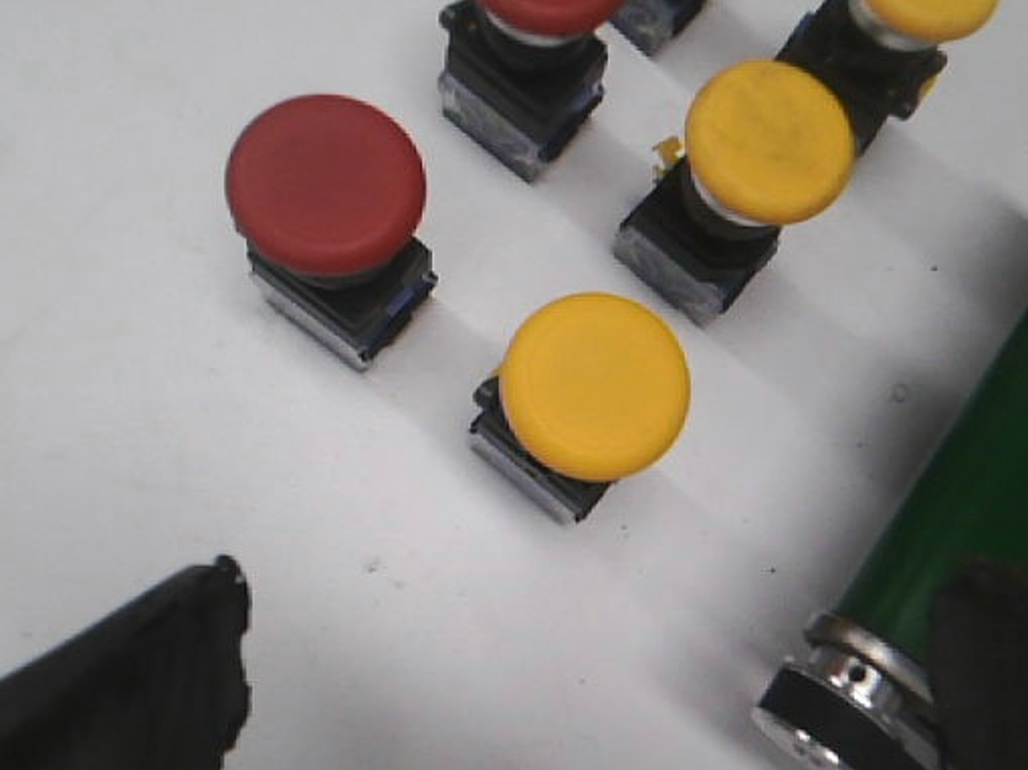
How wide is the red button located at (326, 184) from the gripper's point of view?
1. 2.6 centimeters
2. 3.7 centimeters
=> 2
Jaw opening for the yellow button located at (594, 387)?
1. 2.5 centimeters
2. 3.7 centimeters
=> 2
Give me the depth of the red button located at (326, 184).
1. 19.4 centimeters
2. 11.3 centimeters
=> 1
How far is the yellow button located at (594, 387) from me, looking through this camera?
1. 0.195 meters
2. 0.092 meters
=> 1
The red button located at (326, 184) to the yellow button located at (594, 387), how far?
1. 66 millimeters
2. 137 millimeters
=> 1
